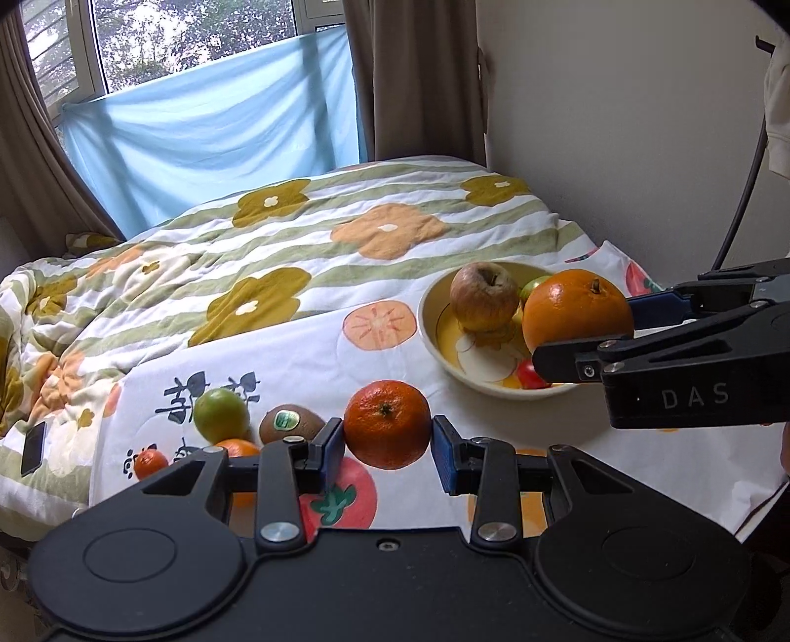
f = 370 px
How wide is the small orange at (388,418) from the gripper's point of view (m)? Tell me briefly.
Close to 0.034 m.

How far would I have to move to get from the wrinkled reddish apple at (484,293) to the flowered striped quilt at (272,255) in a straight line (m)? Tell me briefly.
Somewhere around 0.689 m.

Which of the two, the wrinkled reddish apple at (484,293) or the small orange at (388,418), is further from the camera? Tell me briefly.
Farther: the wrinkled reddish apple

